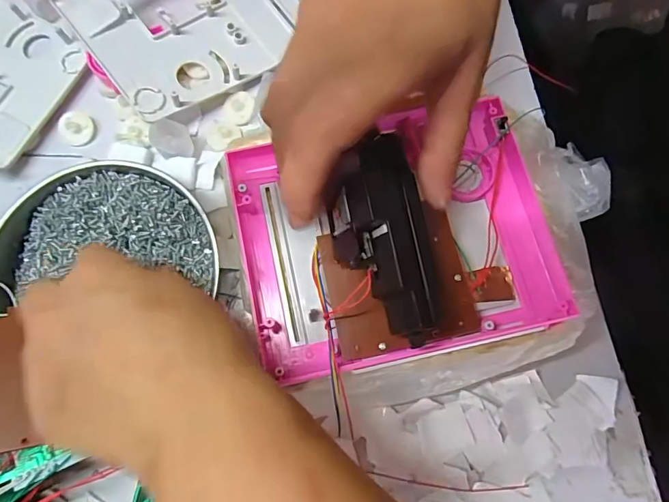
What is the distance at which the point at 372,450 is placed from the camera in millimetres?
240

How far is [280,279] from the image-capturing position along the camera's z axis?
24.1 centimetres

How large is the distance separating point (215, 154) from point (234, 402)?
0.604 feet

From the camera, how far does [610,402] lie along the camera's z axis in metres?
0.244

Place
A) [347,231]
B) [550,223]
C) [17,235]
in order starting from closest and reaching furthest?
1. [347,231]
2. [550,223]
3. [17,235]

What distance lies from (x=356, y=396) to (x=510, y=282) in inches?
4.10

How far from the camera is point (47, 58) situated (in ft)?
1.008

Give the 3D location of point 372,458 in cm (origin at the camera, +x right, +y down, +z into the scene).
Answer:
(2.1, 11.6, 23.9)

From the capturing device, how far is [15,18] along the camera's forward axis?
1.035 feet

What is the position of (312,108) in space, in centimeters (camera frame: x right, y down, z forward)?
(-0.8, -5.2, 15.7)

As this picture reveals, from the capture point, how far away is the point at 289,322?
0.764ft

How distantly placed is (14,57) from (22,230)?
13.6 centimetres

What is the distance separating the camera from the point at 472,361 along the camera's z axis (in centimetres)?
22.0

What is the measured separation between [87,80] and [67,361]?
22.6 cm

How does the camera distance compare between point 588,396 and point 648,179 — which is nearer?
point 588,396

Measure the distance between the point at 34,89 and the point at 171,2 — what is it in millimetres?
117

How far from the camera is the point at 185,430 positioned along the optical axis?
145 millimetres

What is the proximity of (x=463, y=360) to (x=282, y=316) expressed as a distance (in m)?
0.097

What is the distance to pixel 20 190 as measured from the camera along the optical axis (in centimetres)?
28.8

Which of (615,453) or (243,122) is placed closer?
(615,453)

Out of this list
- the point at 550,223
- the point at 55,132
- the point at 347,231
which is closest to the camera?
the point at 347,231

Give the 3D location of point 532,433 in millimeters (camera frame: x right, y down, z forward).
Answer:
(110, 102, 239)

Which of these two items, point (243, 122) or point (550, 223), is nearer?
point (550, 223)
